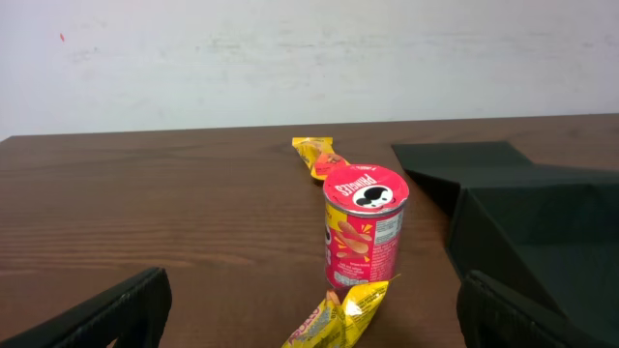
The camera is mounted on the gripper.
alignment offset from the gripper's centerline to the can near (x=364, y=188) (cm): 4.2 right and 5.0 down
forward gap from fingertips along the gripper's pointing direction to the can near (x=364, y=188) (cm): 15.1
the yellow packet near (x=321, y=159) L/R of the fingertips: right
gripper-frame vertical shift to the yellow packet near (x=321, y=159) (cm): 10.2 down
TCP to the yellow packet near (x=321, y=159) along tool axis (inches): 13.1
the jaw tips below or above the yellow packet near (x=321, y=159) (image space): below
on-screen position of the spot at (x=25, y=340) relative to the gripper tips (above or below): below
